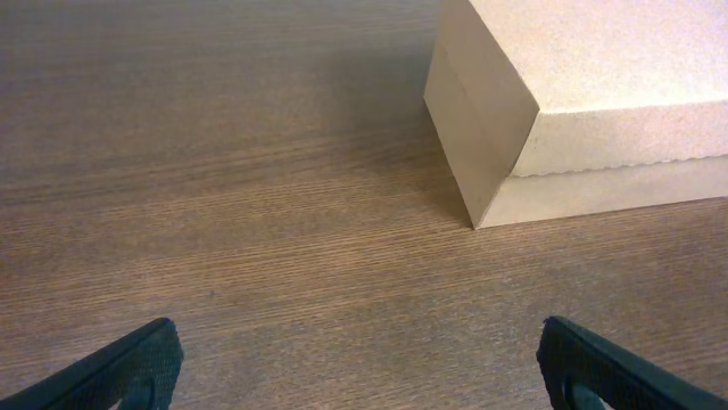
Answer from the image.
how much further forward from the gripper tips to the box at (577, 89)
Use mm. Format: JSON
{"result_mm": 101}
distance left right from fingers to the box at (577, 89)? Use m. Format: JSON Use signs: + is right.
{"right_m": 0.096}
